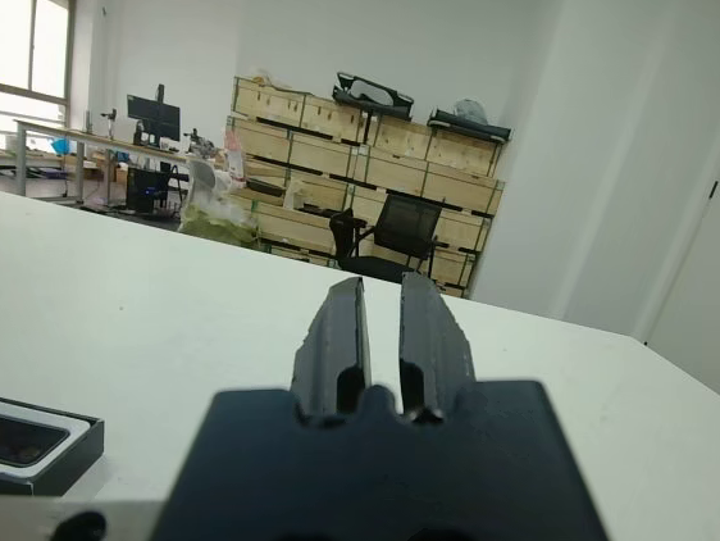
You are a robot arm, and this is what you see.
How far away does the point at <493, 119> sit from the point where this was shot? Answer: 2.96 m
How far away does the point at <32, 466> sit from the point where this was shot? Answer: 0.16 m
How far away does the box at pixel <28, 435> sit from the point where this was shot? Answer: 0.18 m
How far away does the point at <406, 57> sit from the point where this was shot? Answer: 3.02 m
